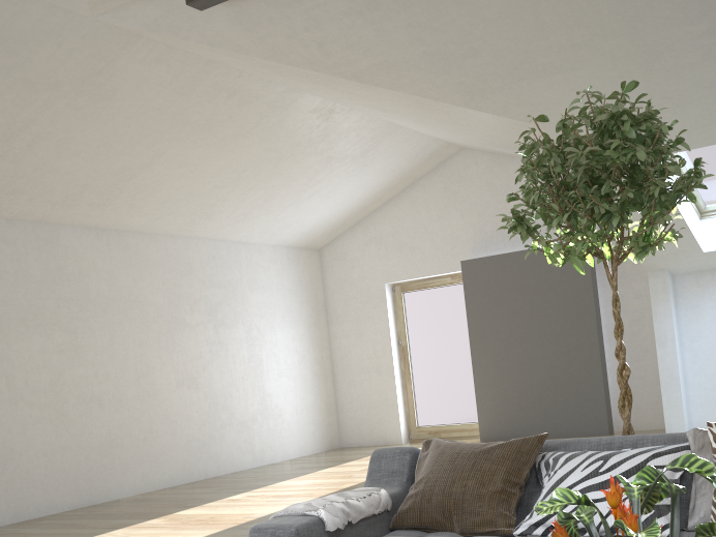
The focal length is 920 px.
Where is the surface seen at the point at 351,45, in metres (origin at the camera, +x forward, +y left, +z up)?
(6.65, 0.05, 1.56)

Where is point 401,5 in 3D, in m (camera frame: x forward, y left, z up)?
(6.23, -0.29, 1.72)

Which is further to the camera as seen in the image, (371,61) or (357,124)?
(357,124)

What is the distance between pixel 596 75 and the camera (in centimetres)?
668

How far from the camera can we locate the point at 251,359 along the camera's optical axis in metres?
11.2

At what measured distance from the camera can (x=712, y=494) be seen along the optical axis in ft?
9.03

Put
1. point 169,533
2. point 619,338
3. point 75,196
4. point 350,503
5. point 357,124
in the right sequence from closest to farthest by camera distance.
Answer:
point 350,503, point 619,338, point 169,533, point 75,196, point 357,124

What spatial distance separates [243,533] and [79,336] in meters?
3.68

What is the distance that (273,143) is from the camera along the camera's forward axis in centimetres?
949

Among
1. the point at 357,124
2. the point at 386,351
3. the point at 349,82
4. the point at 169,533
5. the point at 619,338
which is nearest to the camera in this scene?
the point at 619,338

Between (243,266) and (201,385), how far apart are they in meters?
1.72

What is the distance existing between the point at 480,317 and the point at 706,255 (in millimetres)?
2989

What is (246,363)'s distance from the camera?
36.5 ft

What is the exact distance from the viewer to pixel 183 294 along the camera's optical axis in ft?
34.1

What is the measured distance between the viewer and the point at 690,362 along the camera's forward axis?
9.34 m

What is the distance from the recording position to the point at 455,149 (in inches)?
461

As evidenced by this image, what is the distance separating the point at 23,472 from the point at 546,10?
5.91 m

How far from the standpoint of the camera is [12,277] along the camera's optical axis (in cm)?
851

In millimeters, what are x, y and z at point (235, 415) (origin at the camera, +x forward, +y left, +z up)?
(10810, 1458, -1747)

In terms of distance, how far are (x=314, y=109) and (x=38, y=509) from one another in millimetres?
4615

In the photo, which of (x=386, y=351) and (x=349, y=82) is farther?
(x=386, y=351)

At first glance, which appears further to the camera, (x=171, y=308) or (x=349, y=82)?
(x=171, y=308)

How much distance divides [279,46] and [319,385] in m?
6.45
